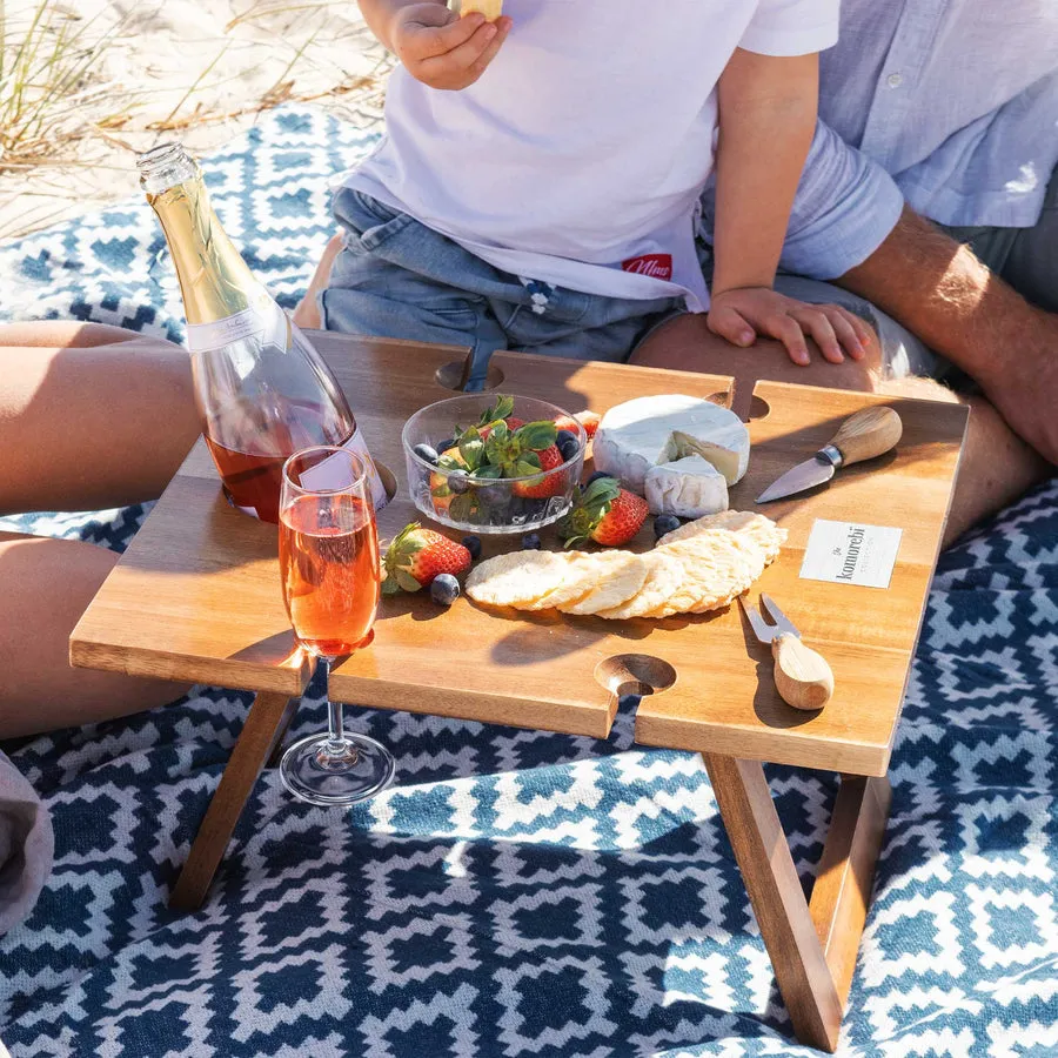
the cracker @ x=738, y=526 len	0.07 meters
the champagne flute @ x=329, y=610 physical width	0.05 meters
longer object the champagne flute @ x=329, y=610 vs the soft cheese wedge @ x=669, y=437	The champagne flute
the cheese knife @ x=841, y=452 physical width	0.02 meters
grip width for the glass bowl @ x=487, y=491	0.11 meters
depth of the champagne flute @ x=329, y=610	1.21 meters
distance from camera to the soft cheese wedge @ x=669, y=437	1.40 meters
